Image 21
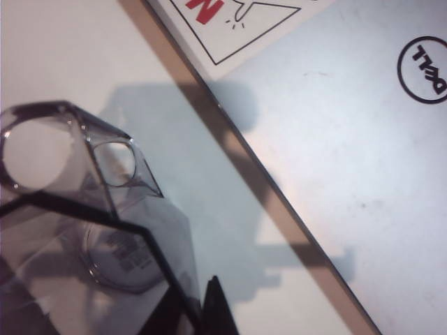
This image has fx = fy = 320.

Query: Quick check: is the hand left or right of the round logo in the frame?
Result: left
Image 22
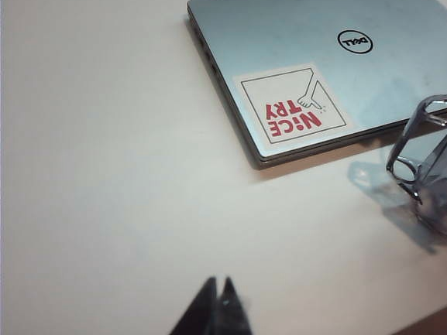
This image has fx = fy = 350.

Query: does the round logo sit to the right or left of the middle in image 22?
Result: right
